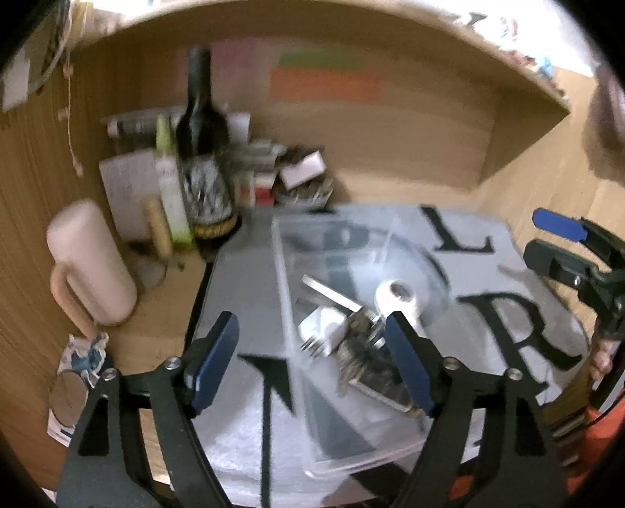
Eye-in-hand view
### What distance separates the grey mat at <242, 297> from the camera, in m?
0.280m or so.

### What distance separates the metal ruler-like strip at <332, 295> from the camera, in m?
0.275m or so.

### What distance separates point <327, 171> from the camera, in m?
0.471m or so.

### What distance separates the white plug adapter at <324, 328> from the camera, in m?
0.212m or so.

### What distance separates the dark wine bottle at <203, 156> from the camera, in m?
0.240m or so.

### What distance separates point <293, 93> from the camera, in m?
0.362m or so.

